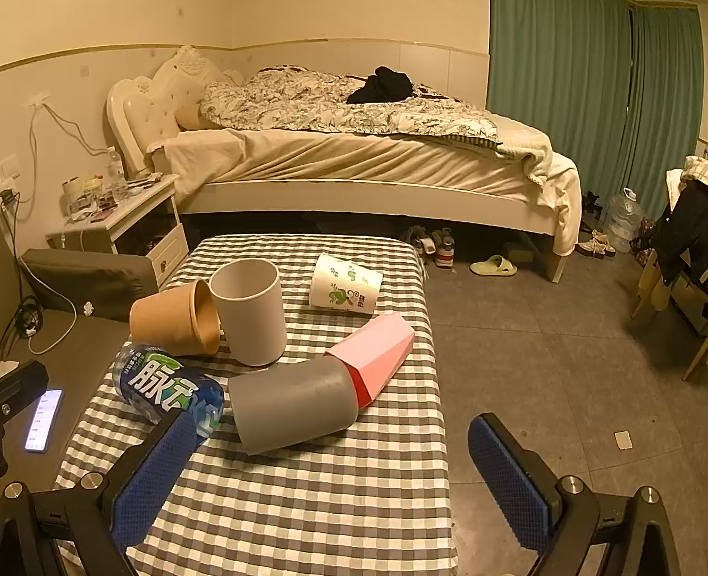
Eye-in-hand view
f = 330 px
What's the depth to the pink cup located at (377,357)? About 29.3 cm.
For this photo, is the blue-labelled plastic bottle located at (169,386) or the white patterned cup located at (347,282) closer to the camera? Closer: the blue-labelled plastic bottle
Tell me which of the brown paper cup located at (177,318) and the spot at (457,316) is more distant from the lens. I think the spot at (457,316).
How much larger is the depth of the grey cup located at (294,405) than that of the spot at (572,483)? Depth difference is 18.3 cm.
I need to know: is the checkered table located at (313,519) over 11 cm from the camera? Yes or no? yes
Between the spot at (409,236) and the spot at (433,170), which is nearer the lens? That would be the spot at (433,170).
Can you estimate how far the grey cup located at (294,405) is from the brown paper cup located at (177,318)? It's about 16.1 cm.
